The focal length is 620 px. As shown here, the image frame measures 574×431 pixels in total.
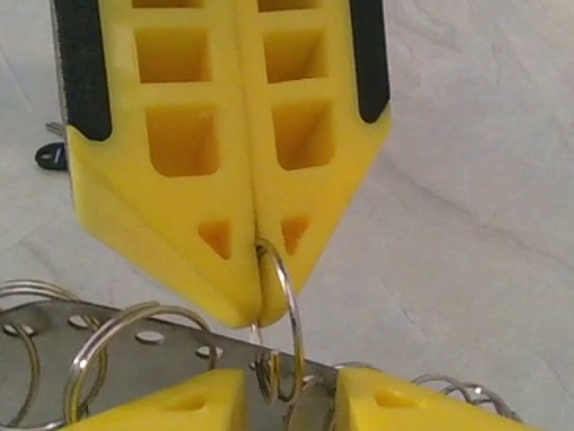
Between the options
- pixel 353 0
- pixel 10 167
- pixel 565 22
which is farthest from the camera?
pixel 565 22

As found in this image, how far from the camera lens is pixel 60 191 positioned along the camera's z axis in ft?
1.053

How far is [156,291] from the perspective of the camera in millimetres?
287

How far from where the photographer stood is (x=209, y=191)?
0.089 m

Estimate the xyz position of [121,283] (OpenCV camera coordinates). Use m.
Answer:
(-0.076, 0.031, 0.288)

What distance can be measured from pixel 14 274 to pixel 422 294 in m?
0.191

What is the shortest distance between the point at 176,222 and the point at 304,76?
3.3 cm

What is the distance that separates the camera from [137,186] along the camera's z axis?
8.5 cm

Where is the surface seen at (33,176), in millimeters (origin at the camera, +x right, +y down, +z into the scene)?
(-135, -21, 326)

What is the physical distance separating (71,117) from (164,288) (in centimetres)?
21.2

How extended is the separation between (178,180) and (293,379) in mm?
40

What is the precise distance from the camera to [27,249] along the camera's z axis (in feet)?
0.973

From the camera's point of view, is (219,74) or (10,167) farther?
(10,167)

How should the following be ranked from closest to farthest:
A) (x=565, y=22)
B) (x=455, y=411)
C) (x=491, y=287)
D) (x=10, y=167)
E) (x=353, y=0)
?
(x=455, y=411) → (x=353, y=0) → (x=491, y=287) → (x=10, y=167) → (x=565, y=22)

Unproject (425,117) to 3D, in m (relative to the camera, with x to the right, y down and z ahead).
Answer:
(0.086, -0.062, 0.382)

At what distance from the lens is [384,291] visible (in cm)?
29.6

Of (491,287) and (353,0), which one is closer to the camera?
(353,0)

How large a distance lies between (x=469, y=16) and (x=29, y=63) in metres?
0.320

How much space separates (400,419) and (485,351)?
0.221m

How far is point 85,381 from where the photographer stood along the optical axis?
104 mm

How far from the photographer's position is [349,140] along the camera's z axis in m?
0.097

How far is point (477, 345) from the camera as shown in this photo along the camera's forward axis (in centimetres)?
28.1

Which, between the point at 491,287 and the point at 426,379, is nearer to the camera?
the point at 426,379
